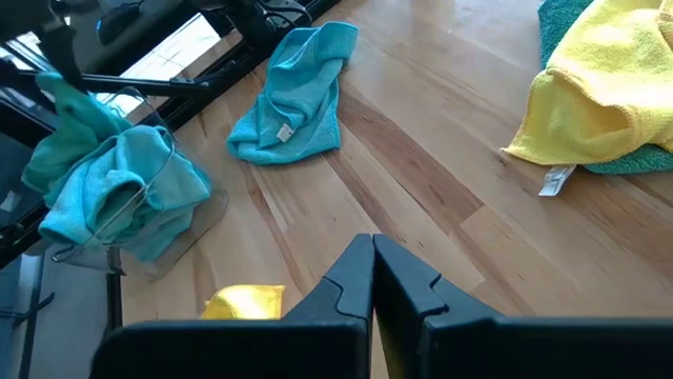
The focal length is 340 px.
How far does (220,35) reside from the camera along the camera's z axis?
703 mm

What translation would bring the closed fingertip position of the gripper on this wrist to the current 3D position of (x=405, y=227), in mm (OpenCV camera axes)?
(48, 17, 211)

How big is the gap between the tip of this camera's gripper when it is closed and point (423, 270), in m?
0.032

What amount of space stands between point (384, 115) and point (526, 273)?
22.9 cm

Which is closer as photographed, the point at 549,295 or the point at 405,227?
the point at 549,295

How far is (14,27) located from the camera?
330 mm

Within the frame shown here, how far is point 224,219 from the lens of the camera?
428 mm

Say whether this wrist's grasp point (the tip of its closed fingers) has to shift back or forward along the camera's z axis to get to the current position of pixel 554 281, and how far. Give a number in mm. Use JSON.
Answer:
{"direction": "forward", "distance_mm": 139}

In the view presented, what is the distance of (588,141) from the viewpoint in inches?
9.89

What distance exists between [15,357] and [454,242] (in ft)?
8.159

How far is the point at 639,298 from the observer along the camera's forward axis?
22.3 cm

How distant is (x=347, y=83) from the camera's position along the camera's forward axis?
1.520ft

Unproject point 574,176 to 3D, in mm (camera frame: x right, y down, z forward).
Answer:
(192, -11, 280)

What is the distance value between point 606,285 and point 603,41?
20.2 centimetres

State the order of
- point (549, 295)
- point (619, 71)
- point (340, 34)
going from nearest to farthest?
point (549, 295) < point (619, 71) < point (340, 34)

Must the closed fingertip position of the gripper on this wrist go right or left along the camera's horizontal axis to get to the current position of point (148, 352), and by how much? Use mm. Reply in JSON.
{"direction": "left", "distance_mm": 30}

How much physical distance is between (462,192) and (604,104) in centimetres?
12.3

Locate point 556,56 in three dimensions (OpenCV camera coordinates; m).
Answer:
(0.187, -0.117, 0.295)

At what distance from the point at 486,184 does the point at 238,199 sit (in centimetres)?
29.3

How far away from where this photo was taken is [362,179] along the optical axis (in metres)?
0.370

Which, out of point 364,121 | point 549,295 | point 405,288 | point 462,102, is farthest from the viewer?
point 364,121

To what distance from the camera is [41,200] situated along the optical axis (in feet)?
2.050

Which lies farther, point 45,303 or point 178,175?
point 45,303

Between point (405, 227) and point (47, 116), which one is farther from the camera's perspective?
point (47, 116)

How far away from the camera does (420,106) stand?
15.31 inches

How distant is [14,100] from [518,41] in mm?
651

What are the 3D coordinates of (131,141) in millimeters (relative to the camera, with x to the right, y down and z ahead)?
(-246, -57, 396)
